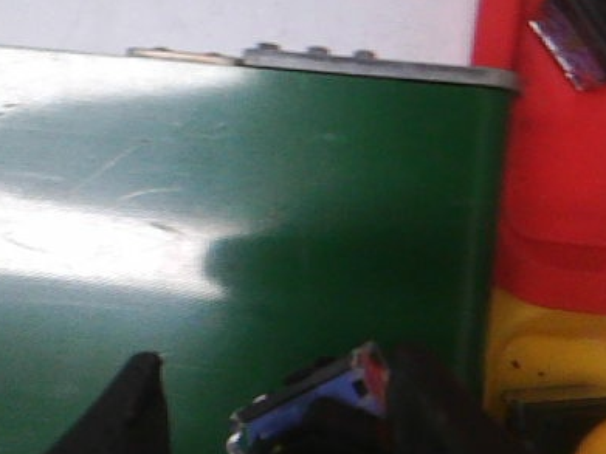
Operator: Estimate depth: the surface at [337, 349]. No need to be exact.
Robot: Looks like 21 cm.
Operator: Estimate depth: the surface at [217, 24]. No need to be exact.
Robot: Looks like 29 cm.
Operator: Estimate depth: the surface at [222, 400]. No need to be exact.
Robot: Looks like 21 cm.
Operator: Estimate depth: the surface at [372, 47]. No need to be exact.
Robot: Looks like 29 cm.
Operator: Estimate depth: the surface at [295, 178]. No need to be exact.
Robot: Looks like 21 cm.
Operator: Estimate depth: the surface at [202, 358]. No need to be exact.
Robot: Looks like 21 cm.
